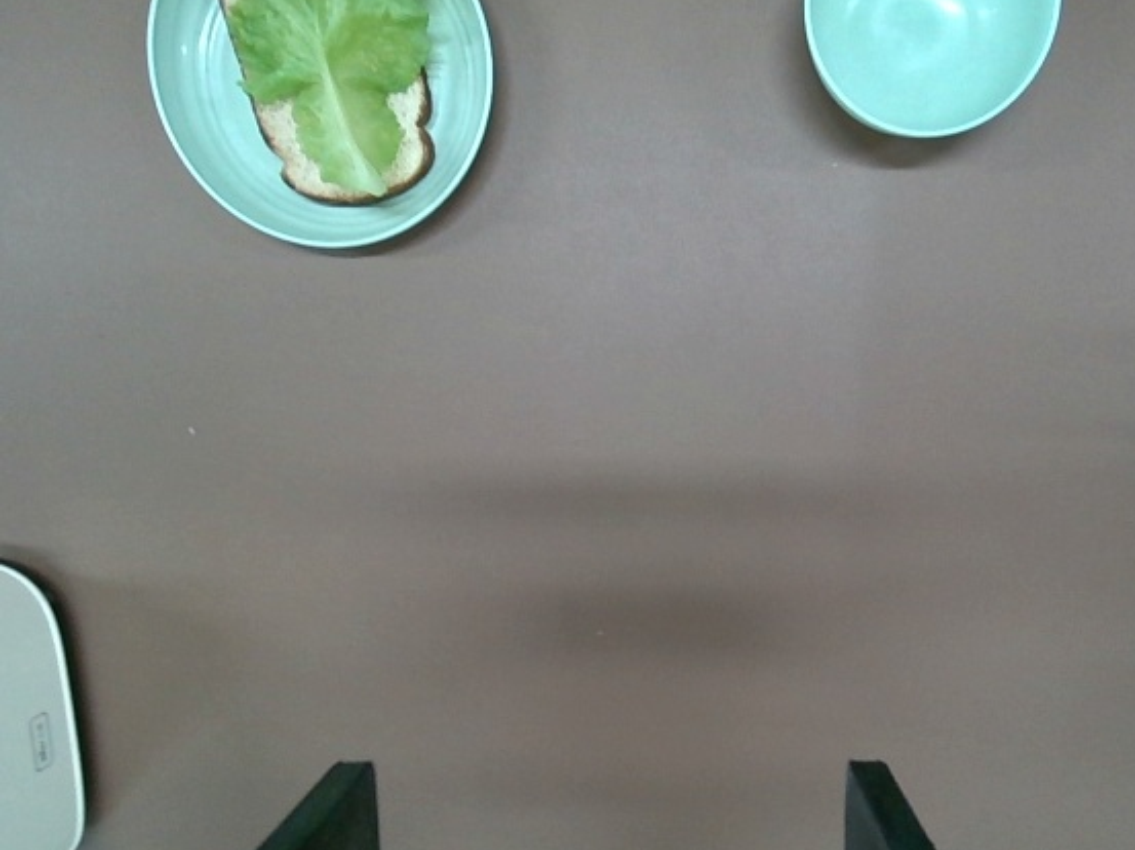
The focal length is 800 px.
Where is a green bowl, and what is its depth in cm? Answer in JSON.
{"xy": [934, 48], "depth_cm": 45.6}
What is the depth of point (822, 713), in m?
0.551
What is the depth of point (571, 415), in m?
0.513
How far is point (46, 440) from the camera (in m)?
0.527
